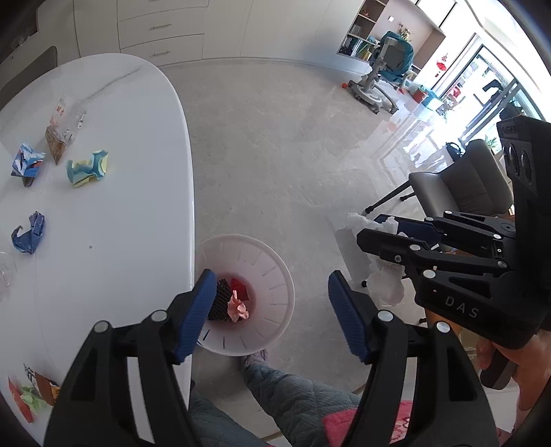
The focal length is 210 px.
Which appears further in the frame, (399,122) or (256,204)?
(399,122)

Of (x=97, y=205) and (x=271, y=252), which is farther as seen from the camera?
(x=271, y=252)

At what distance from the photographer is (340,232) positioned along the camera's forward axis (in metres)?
1.152

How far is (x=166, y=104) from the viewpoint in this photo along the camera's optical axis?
0.866 feet

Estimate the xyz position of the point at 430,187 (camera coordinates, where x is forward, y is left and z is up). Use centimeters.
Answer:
(87.8, -84.2, 19.5)

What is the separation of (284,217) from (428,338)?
1042mm

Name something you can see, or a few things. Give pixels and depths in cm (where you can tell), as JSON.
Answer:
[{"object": "clear snack bag", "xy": [60, 132]}, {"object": "white table", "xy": [114, 213], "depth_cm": 18.7}, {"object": "pink crumpled scrap", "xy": [238, 307], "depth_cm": 52.4}, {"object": "white trash bin", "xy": [265, 258], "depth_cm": 48.0}, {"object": "blue wad", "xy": [29, 232]}, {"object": "blue-white wad", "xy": [28, 163]}]

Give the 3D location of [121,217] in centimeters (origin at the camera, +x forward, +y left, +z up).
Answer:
(18.8, 16.2, 0.7)

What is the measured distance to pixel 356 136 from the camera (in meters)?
1.575

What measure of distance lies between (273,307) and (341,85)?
7.986ft

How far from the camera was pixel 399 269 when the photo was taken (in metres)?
0.124

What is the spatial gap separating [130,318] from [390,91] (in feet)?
12.197

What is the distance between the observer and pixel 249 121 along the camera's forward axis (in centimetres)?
132.5

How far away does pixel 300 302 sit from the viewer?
947 mm

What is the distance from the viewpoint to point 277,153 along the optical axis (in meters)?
1.262

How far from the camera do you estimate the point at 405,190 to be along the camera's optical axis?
1441 millimetres

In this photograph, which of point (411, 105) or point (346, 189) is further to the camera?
point (411, 105)

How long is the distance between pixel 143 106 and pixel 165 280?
271 mm
